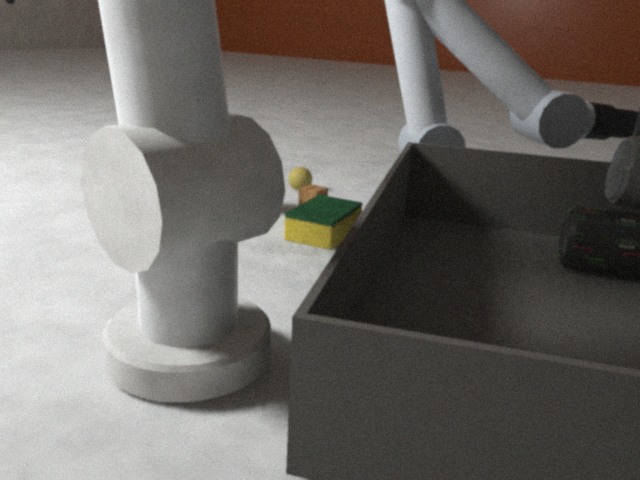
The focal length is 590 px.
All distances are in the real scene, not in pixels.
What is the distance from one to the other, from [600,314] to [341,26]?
155.02 inches

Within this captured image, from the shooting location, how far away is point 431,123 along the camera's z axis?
0.96m

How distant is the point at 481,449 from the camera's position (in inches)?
14.07

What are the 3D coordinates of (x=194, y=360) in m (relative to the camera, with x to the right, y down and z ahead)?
(-0.098, 0.094, 0.464)

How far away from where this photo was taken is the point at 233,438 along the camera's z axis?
0.43 m

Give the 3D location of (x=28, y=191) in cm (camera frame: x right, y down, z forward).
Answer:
(-47.7, -7.9, 97.0)

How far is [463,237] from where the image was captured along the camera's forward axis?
0.86 meters

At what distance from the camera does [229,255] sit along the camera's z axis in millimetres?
479

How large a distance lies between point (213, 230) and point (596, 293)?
1.593ft

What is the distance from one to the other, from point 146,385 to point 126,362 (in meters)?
0.02

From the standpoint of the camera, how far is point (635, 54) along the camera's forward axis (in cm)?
352.8

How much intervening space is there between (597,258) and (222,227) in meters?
0.50

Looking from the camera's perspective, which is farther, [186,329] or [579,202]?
[579,202]

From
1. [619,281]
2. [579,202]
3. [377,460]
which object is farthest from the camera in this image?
[579,202]

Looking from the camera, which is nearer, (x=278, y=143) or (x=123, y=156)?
(x=123, y=156)

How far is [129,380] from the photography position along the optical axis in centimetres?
46.7

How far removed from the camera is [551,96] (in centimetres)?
90.8
